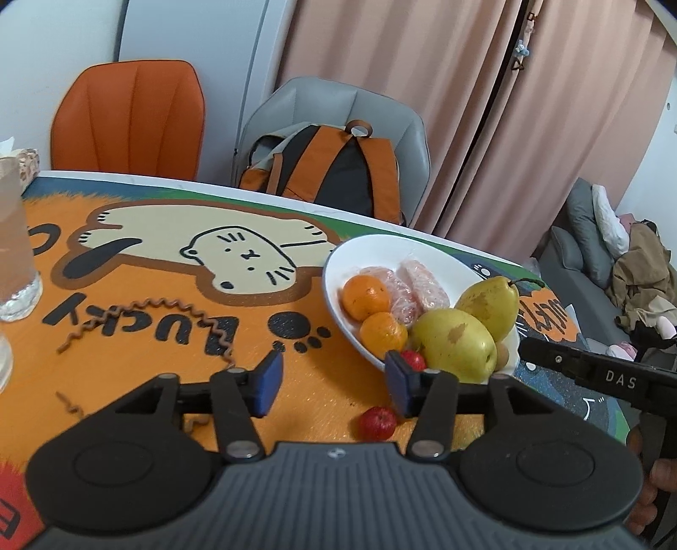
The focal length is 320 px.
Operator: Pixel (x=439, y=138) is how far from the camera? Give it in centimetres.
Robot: Approx. 137 centimeters
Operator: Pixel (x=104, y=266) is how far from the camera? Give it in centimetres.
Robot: Approx. 25 centimeters
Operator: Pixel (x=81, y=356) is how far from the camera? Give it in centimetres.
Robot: Approx. 18 centimeters
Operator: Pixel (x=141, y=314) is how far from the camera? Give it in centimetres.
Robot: Approx. 23 centimeters
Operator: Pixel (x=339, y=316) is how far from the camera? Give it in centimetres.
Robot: Approx. 24 centimeters
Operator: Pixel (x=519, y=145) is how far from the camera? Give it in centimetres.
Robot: Approx. 135 centimeters
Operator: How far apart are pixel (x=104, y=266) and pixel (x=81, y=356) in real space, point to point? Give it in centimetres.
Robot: Approx. 11 centimeters
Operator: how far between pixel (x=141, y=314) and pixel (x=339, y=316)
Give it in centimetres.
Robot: Approx. 17 centimeters
